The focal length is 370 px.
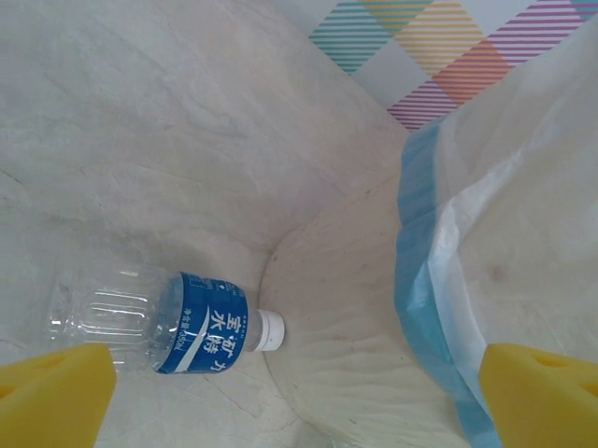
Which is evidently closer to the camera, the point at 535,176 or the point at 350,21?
the point at 535,176

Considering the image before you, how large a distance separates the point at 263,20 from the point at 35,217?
0.374 m

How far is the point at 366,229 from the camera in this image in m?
0.231

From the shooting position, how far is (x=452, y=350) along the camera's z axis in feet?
0.520

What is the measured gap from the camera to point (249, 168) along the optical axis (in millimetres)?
377

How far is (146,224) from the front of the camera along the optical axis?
0.291m

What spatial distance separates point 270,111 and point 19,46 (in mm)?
235

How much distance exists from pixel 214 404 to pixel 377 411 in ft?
0.403

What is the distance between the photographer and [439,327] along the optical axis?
0.163 m

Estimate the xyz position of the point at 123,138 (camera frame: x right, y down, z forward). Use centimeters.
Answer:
(-14.2, -7.2, 30.4)

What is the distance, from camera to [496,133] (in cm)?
16.3

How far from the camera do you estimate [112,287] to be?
0.853 feet

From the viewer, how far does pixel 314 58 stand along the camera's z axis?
0.518 metres

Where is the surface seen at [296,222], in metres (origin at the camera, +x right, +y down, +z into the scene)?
(0.003, -0.003, 0.390)

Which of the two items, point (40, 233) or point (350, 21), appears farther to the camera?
point (350, 21)

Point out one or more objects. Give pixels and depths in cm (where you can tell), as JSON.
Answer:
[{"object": "light-blue band", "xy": [420, 280]}, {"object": "blue-label bottle", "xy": [192, 327], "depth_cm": 22.2}]

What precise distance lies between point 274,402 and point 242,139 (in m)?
0.254

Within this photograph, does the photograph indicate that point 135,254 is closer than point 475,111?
No
